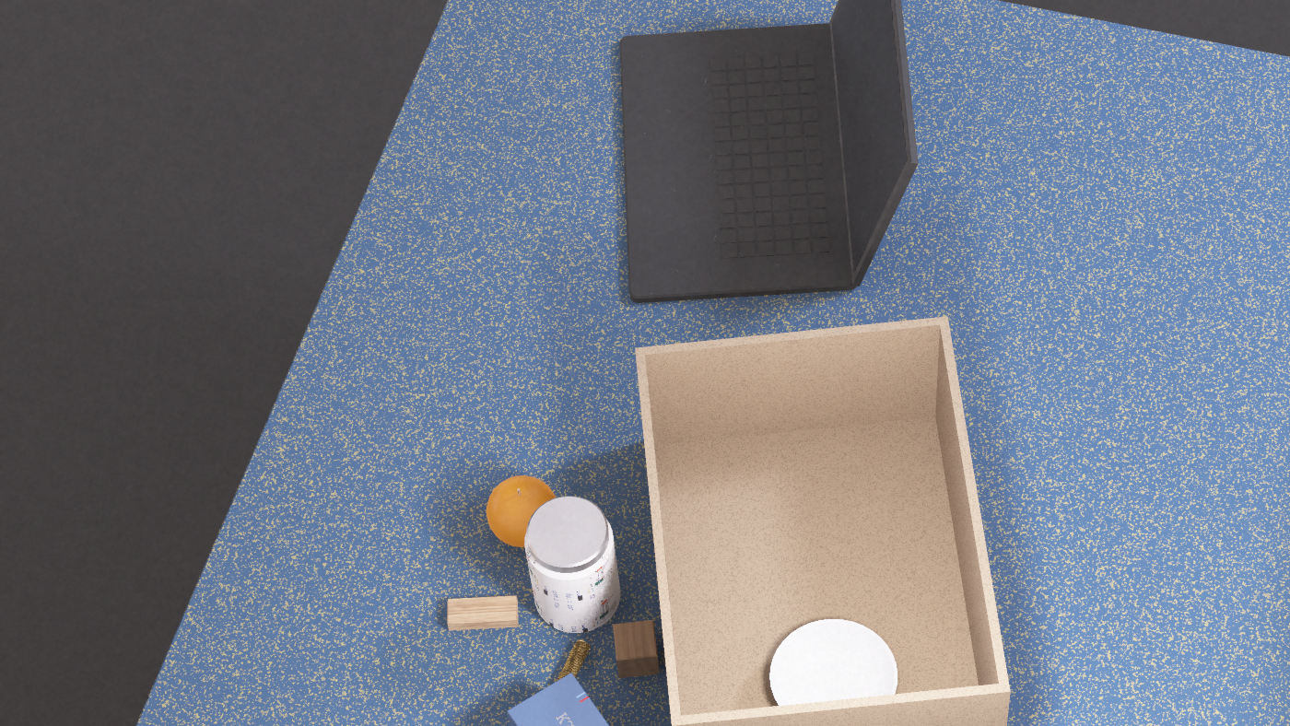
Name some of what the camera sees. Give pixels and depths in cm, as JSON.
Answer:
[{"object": "laptop", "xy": [765, 154], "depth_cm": 314.5}, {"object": "block", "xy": [483, 613], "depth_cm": 286.3}]

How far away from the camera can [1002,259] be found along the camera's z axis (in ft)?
10.071

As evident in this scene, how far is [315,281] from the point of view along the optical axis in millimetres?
4098

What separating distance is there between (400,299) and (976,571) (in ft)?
2.346

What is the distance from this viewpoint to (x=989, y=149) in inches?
123.88

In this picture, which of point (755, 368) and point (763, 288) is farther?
point (763, 288)

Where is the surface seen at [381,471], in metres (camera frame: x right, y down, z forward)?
(-0.264, 0.109, 2.974)

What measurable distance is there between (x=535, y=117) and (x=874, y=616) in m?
0.707

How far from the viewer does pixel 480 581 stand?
114.15 inches

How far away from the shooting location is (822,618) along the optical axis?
2.853 meters

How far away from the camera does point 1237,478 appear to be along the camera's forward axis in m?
2.913

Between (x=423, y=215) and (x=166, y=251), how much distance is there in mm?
1087

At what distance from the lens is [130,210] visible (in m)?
4.183

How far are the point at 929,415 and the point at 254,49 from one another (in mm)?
1687

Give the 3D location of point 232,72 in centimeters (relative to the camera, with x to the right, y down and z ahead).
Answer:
(-59.8, -42.2, 430.7)

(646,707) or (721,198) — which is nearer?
(646,707)

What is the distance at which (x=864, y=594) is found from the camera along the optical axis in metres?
2.864
